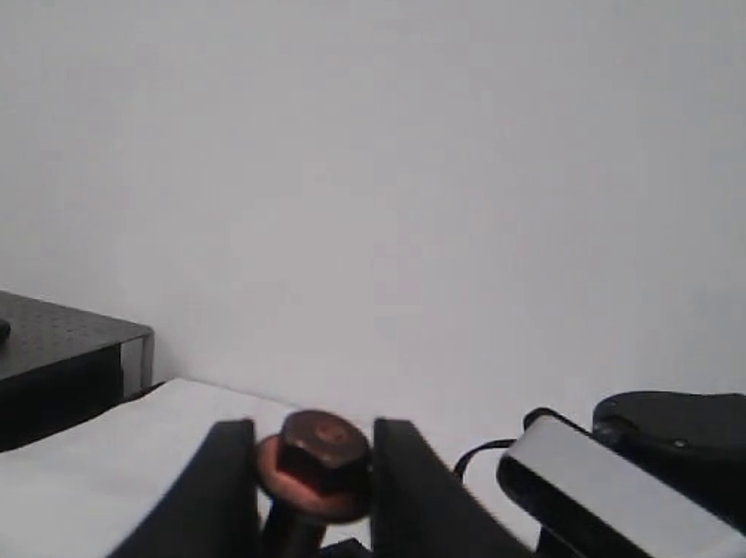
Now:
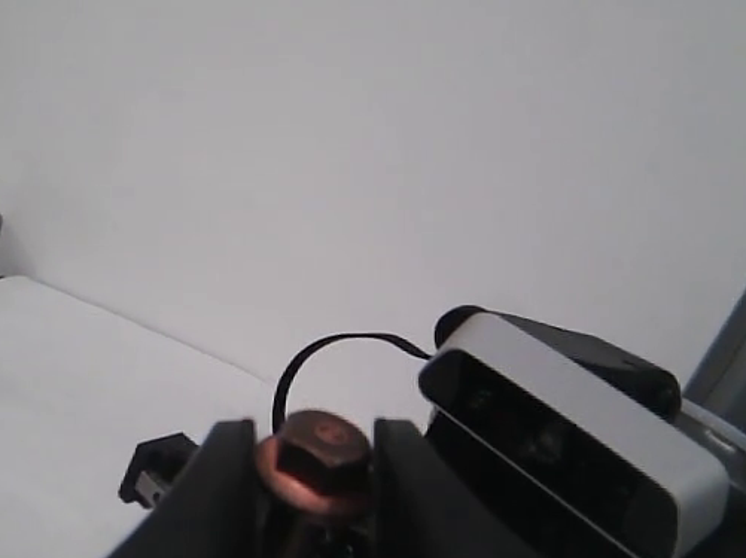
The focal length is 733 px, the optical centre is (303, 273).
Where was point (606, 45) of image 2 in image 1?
[674, 38]
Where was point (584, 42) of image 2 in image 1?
[649, 41]
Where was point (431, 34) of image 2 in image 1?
[490, 75]
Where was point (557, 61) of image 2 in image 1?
[626, 68]
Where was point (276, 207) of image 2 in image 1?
[381, 271]
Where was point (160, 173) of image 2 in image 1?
[272, 262]
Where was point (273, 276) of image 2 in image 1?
[393, 336]
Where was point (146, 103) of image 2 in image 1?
[247, 203]
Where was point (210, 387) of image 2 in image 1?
hidden
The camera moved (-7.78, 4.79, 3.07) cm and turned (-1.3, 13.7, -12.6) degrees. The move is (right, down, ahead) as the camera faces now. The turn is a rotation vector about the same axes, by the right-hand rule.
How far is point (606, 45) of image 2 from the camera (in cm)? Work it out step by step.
In image 1: (674, 38)
Lens distortion: small
Corrected for the turn = (674, 38) rotated by (1.3, -13.7, 12.6) degrees = (516, 103)
Shift in x = 516 − 606 = -90 px
Pixels from centre = 516 − 303 = 213 px
Depth = (focal length × move right − pixels from centre × move ahead) ÷ shift = (733 × (-7.78) − 213 × 3.07) ÷ (-90) = (-5702.74 − 653.91) ÷ (-90) = -6356.65 ÷ (-90) = 70.6 cm
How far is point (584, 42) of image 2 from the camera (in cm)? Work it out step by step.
In image 1: (649, 41)
Lens distortion: small
Corrected for the turn = (649, 41) rotated by (1.3, -13.7, 12.6) degrees = (495, 100)
Shift in x = 495 − 584 = -89 px
Pixels from centre = 495 − 303 = 192 px
Depth = (focal length × move right − pixels from centre × move ahead) ÷ shift = (733 × (-7.78) − 192 × 3.07) ÷ (-89) = (-5702.74 − 589.44) ÷ (-89) = -6292.18 ÷ (-89) = 70.7 cm
